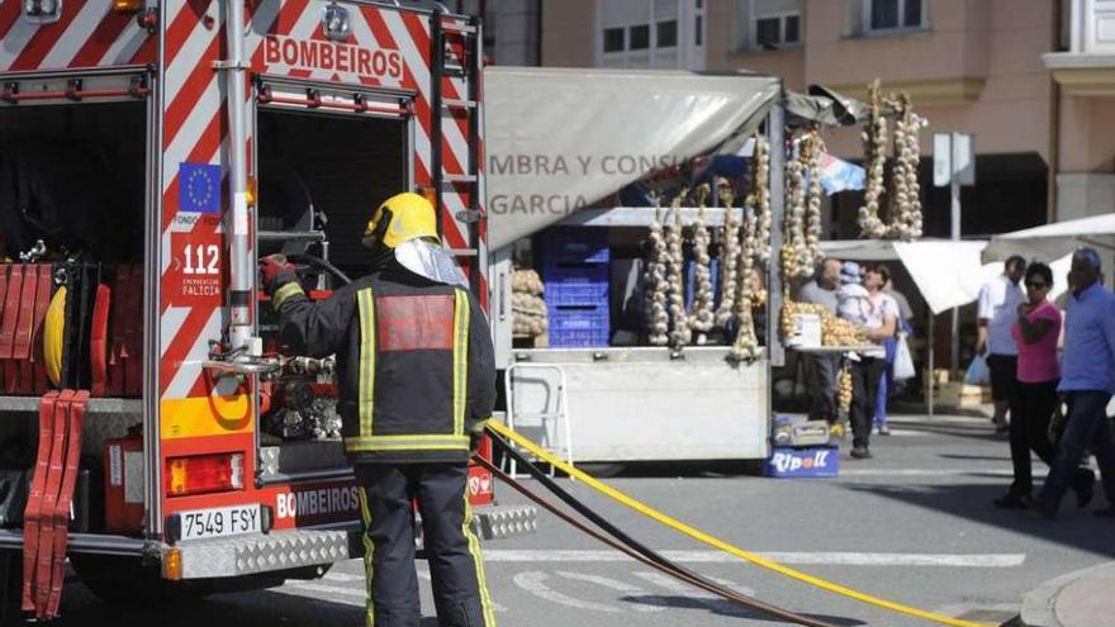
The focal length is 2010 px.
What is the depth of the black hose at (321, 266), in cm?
860.9
